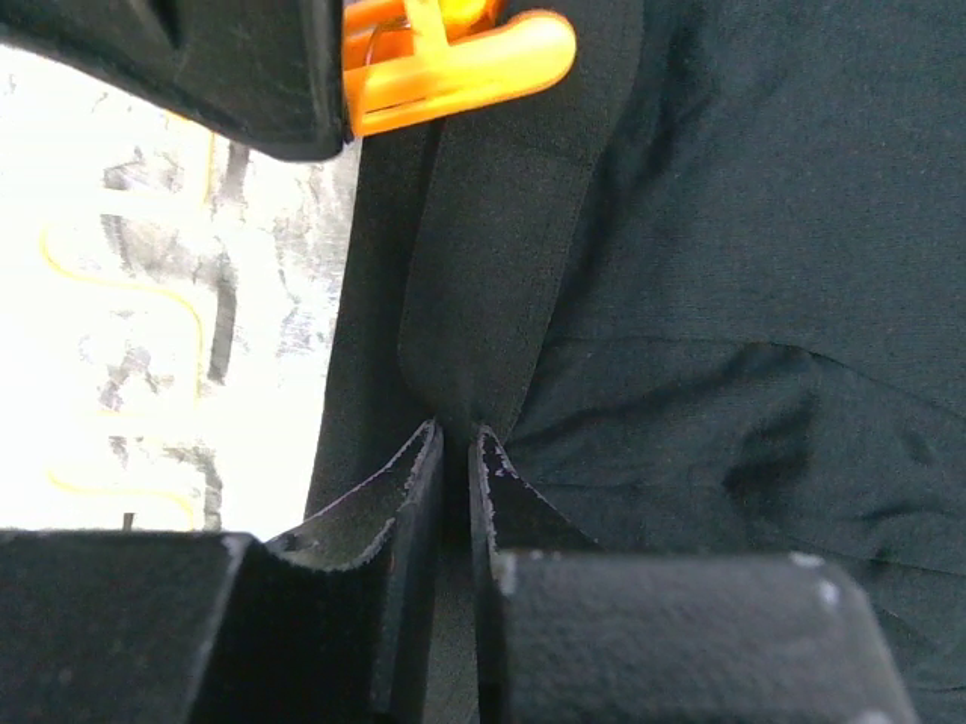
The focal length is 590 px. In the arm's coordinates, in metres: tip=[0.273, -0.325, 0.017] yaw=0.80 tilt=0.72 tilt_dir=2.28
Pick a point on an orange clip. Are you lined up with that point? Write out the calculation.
Orange clip: pixel (420, 59)
Where the gripper would land if it went straight down: (457, 435)
Offset right in the picture: about -0.009 m
Offset up in the picture: about 0.078 m
Picture right, in the arm's axes = (cos(yaw), sin(yaw)) = (cos(0.80), sin(0.80)) = (0.697, 0.717)
Picture up, in the arm's axes = (-sin(yaw), cos(yaw)) = (-0.717, 0.697)
Move = offset right * picture right + offset up * picture up = -0.009 * (0.697, 0.717) + 0.078 * (-0.717, 0.697) = (-0.062, 0.048) m
Goal = tip + move = (0.273, -0.325) + (-0.062, 0.048) = (0.211, -0.277) m
Distance to move = sqrt((-0.062)^2 + 0.048^2) = 0.078 m
Lined up (within 0.02 m)? 0.078 >= 0.02, so no
